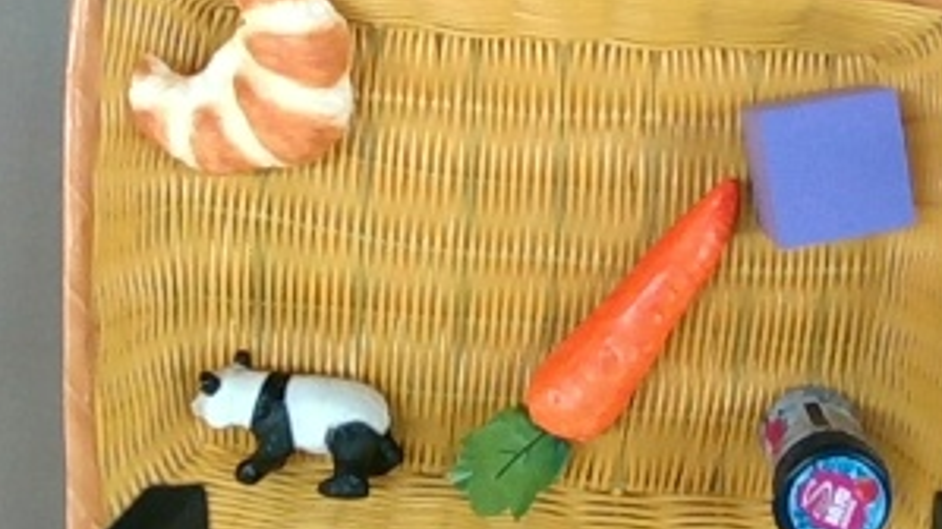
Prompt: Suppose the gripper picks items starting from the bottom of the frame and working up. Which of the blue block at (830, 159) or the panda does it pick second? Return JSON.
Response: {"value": "the blue block"}

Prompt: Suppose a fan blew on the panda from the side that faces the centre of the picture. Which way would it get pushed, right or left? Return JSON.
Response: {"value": "left"}

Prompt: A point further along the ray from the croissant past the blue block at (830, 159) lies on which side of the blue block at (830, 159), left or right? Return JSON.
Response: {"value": "right"}

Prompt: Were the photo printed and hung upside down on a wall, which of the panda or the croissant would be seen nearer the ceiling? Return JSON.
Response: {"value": "the panda"}

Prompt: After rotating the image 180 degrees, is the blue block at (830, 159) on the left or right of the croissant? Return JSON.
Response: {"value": "left"}

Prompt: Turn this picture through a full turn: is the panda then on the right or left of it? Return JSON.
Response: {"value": "left"}

